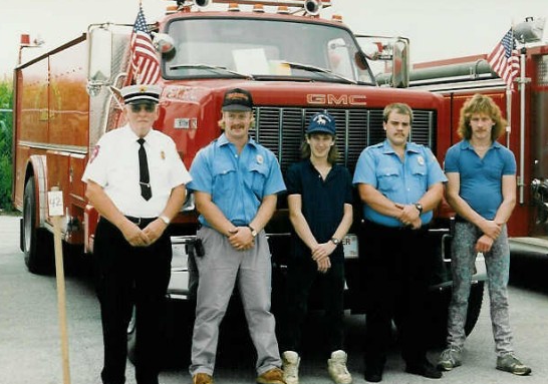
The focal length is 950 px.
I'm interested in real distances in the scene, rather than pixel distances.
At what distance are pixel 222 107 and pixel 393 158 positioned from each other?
118 cm

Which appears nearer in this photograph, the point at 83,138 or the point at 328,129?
the point at 328,129

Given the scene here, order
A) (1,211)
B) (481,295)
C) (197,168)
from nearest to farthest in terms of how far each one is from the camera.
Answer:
(197,168) → (481,295) → (1,211)

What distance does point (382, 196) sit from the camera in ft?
20.1

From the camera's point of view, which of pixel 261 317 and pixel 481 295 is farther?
pixel 481 295

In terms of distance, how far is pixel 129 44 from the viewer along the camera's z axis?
290 inches

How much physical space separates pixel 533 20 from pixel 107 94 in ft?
15.9

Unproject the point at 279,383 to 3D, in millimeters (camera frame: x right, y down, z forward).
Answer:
(34, 1180, 5872)

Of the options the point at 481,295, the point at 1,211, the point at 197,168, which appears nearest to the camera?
the point at 197,168

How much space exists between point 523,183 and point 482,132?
3.46 metres

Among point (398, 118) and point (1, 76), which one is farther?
point (1, 76)

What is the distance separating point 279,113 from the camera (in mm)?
6496

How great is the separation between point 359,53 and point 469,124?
5.84ft

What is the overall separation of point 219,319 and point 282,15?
2.95m

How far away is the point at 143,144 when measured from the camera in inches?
224

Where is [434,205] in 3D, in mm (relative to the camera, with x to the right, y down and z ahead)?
(1041, 85, 6186)

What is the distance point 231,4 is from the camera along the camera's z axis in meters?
7.92

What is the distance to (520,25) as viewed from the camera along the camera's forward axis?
10.1 metres

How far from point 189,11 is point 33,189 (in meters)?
3.63

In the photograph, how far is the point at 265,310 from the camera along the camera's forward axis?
5.99 m

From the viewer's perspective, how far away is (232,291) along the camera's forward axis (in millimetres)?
6044

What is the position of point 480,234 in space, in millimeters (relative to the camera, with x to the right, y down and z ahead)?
(1416, 289, 6528)

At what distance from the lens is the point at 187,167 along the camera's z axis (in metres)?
6.41
